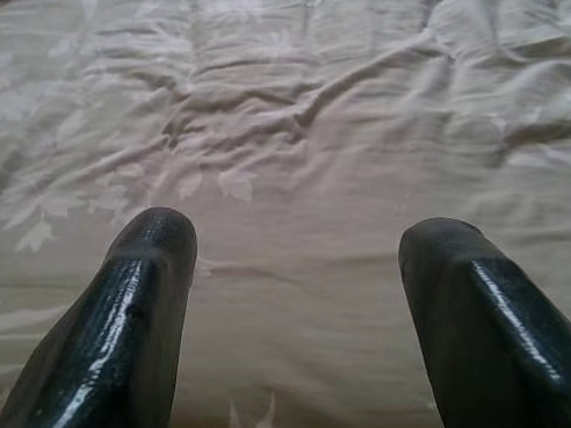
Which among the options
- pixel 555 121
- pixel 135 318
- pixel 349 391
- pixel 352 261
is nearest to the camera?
pixel 135 318

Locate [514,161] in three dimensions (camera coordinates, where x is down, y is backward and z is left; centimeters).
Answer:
(-4.4, -40.6, -19.5)

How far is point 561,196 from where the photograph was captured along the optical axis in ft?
1.248

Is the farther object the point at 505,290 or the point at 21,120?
the point at 21,120

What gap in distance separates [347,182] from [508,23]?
0.298 meters

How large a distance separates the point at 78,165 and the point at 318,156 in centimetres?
22.3

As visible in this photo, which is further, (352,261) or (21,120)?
(21,120)

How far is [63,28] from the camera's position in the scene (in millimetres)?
569

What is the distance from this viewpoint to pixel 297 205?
388 millimetres

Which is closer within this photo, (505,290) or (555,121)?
(505,290)

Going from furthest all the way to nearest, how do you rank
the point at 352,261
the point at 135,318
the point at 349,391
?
the point at 352,261
the point at 349,391
the point at 135,318

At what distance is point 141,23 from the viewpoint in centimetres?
56.9

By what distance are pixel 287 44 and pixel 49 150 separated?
10.94 inches

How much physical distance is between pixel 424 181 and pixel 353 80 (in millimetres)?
146

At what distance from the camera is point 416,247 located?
9.7cm

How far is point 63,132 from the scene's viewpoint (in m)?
0.453

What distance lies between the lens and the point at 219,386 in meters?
0.306

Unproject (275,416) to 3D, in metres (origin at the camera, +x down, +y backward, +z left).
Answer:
(0.130, -0.299, 0.007)

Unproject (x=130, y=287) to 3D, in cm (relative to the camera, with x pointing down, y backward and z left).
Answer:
(1.1, -6.7, 2.2)

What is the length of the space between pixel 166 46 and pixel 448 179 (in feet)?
1.146

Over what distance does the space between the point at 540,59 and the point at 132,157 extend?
419 millimetres

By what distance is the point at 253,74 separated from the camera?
0.497 m

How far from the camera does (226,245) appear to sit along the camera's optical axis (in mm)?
368
